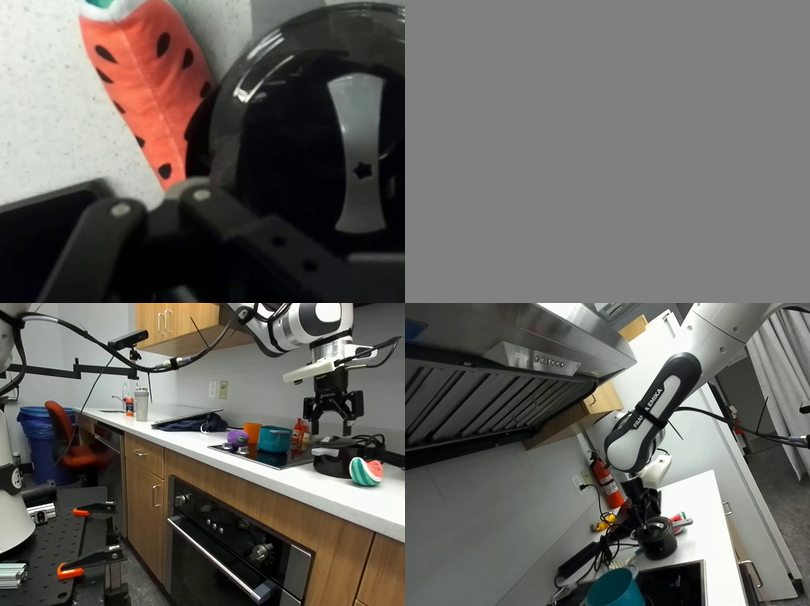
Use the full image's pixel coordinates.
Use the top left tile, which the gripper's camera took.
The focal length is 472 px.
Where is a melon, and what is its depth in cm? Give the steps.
Location: (145, 80)
Opposite edges: (109, 98), (199, 48)
Size in pixels = sqrt((199 - 109)^2 + (98 - 48)^2) = 103 px
Real size ≈ 4.8 cm
Distance from the camera = focal length * real size / size in pixels = 472 * 4.8 / 103 = 22.0 cm
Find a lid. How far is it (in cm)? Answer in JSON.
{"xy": [359, 134], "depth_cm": 16.0}
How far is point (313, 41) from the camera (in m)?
0.159
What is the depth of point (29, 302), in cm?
35.2
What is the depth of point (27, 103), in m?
0.285
